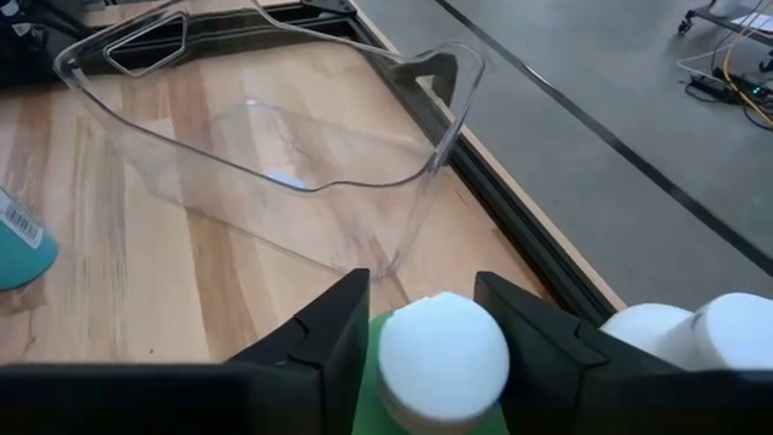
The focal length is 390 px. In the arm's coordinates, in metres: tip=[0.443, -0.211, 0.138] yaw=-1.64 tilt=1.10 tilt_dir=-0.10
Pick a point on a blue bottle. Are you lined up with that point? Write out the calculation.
Blue bottle: at (28, 245)
Going straight down, the gripper lands at: (394, 432)
Gap right in the picture ≈ -0.240 m
Gap up in the picture ≈ 0.100 m
Picture right, in the arm's axes = (cos(yaw), sin(yaw)) = (cos(-1.64), sin(-1.64)) = (-0.069, -0.998)
Picture up, in the arm's axes = (-sin(yaw), cos(yaw)) = (0.998, -0.069)
Move = gap right × picture right + gap up × picture up = -0.240 × (-0.069, -0.998) + 0.100 × (0.998, -0.069) = (0.116, 0.233) m
Goal = tip + move = (0.443, -0.211) + (0.116, 0.233) = (0.559, 0.022) m
Length of the move = √(0.116² + 0.233²) = 0.260 m
Lined up (within 0.02 m)? 0.260 ≥ 0.02, so no
